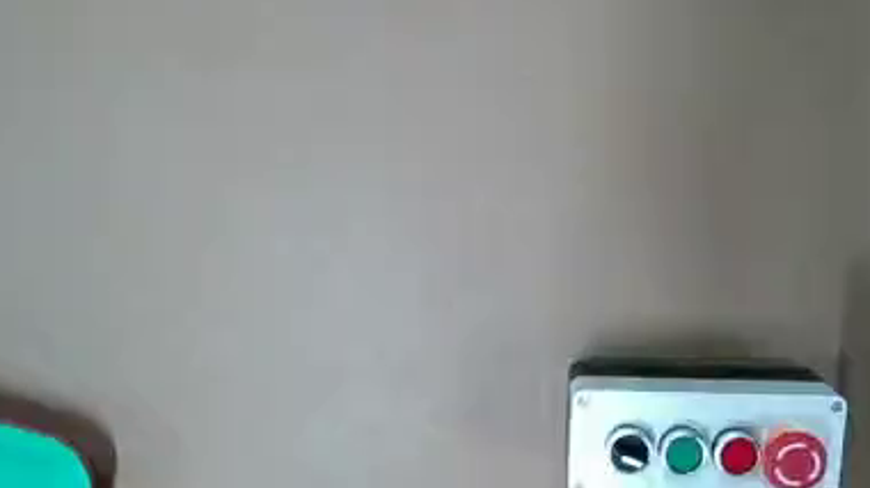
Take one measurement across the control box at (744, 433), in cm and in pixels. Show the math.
Actual size ≈ 17.3 cm
Edges: (565, 428), (845, 436)
Apparent size = √((845 − 565)² + (436 − 428)²) = 280 px
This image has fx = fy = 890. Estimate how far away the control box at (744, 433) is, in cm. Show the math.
Distance = focal length × actual size / apparent size = 890 × 17.3 / 280 = 55.0 cm
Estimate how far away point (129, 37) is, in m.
0.569
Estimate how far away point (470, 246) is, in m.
0.595
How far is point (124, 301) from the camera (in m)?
0.606
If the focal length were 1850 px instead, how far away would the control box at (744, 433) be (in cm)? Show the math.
Distance = focal length × actual size / apparent size = 1850 × 17.3 / 280 = 114.3 cm
